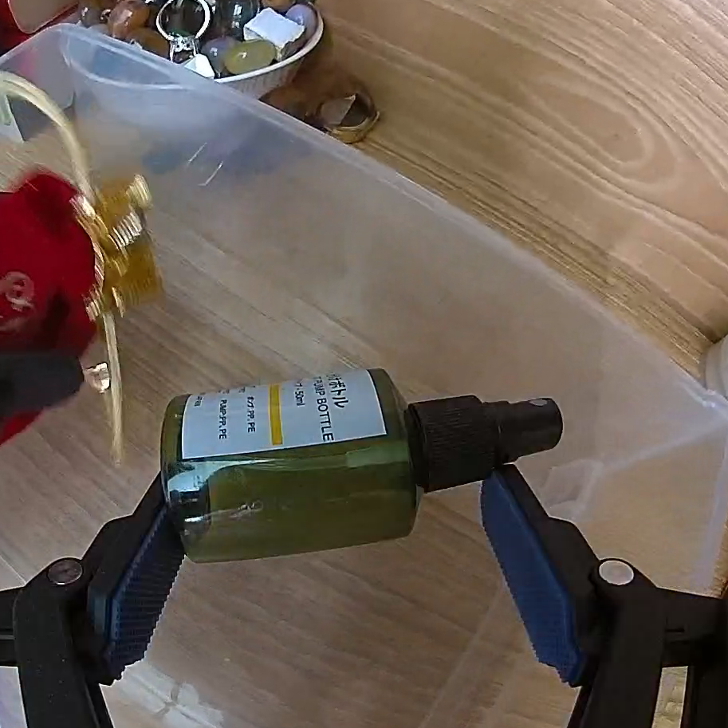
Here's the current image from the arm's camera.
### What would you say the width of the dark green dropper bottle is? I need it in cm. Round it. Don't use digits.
four centimetres

